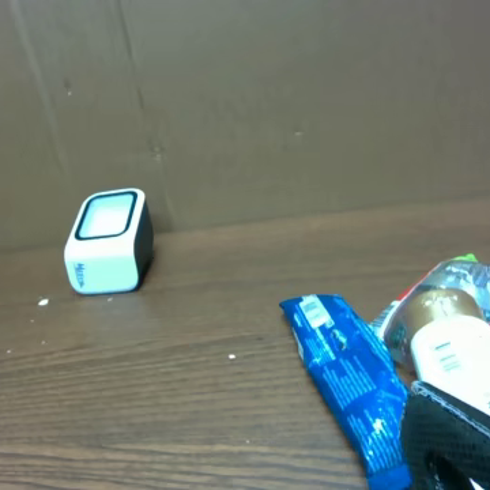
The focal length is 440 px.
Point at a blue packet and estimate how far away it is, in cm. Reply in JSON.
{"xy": [342, 351], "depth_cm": 32.3}
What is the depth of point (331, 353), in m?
0.327
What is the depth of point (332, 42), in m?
0.514
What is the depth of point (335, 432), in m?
0.296
